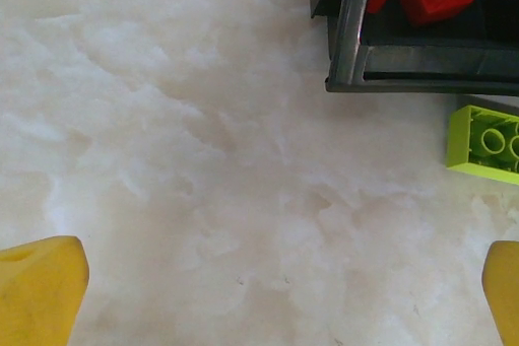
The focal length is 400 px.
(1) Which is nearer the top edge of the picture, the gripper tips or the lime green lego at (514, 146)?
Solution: the lime green lego at (514, 146)
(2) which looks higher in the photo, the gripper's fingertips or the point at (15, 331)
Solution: the gripper's fingertips
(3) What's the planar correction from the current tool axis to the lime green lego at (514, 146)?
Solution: right by 12.3 cm and down by 3.7 cm
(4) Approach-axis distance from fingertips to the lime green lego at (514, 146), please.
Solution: 11.4 cm
